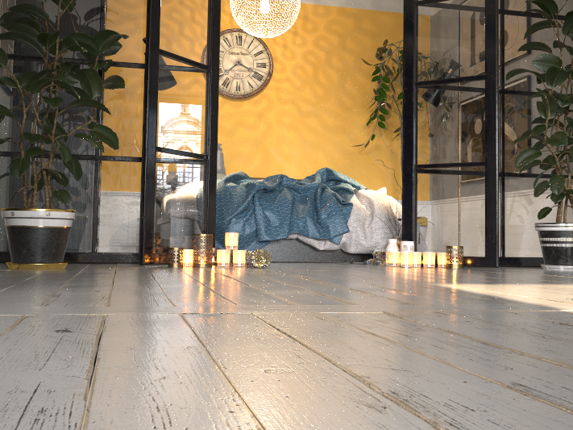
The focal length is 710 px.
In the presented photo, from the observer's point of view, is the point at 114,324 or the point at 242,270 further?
the point at 242,270

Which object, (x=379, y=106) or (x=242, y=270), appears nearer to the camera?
(x=242, y=270)

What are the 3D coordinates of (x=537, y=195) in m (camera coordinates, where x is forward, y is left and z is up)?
(4.59, -1.63, 0.13)

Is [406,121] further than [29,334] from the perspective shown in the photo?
Yes

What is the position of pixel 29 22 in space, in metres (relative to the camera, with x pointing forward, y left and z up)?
(3.89, 1.41, 1.05)

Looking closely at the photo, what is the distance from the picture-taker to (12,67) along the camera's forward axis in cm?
422

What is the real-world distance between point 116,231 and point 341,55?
3.95 m

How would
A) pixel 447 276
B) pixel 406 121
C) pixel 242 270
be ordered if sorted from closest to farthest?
pixel 447 276 → pixel 242 270 → pixel 406 121

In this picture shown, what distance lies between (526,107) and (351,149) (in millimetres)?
2689

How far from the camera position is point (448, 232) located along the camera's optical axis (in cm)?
458

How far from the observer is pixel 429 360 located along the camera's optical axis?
102 cm

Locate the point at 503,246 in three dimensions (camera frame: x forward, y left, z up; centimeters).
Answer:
(489, -149, -22)

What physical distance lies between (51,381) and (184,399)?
0.20m

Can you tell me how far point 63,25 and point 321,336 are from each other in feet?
11.9

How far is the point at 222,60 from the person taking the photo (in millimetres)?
7149

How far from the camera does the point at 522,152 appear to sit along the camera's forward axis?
4.43 m

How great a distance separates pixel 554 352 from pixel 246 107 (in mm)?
6309

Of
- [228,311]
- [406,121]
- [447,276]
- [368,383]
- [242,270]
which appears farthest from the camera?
[406,121]

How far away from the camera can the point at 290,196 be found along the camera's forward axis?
512cm

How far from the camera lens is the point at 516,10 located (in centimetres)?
497

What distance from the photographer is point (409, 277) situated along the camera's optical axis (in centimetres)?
334

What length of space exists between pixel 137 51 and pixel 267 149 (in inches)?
118

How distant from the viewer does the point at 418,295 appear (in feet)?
7.13
